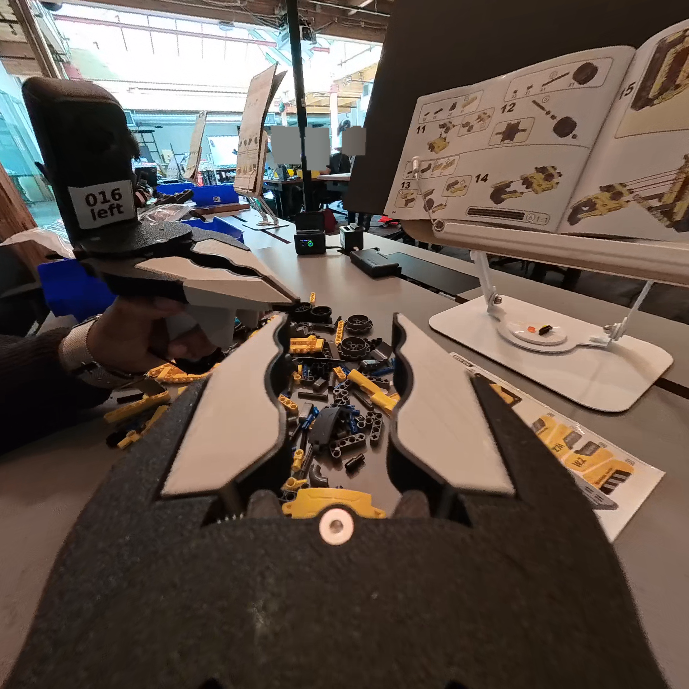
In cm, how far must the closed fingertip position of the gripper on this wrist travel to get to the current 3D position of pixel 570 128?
24.1

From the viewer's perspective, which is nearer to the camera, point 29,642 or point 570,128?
point 29,642

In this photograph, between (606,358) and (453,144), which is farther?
(606,358)

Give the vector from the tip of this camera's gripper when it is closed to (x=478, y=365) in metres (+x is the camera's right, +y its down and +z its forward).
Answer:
(0.152, 0.038, 0.174)

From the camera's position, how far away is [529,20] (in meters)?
0.244

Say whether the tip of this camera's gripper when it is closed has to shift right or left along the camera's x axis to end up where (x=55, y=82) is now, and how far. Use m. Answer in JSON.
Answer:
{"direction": "left", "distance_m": 0.156}

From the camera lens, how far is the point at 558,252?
23.0 centimetres

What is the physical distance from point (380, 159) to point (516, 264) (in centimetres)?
260.2

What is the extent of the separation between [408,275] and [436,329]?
0.727 ft

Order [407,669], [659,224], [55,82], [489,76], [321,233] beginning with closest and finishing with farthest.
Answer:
[407,669], [55,82], [659,224], [489,76], [321,233]

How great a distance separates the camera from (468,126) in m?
0.280

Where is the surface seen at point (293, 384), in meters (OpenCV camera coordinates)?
(-0.055, 0.043, 0.312)

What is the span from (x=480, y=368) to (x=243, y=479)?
309 mm

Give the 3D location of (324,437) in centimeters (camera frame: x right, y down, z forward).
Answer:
(-1.6, 7.5, 23.1)

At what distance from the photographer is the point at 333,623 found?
0.136 ft

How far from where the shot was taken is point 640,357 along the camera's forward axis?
31.7 centimetres

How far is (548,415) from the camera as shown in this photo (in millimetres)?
260

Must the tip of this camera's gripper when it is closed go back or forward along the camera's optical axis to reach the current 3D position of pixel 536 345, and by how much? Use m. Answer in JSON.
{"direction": "forward", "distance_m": 0.186}

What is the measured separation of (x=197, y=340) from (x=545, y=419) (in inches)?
12.12

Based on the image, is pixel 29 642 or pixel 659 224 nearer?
pixel 29 642

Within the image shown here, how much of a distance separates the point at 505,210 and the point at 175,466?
11.68 inches

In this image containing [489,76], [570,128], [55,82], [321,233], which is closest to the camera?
[55,82]

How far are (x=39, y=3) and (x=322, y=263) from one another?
6789 mm

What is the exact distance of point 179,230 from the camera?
0.220 metres

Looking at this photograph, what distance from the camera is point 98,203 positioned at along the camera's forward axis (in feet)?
0.652

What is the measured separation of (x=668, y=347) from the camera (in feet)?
1.102

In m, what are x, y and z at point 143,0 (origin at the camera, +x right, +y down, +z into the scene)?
(-2.822, -4.834, 4.062)
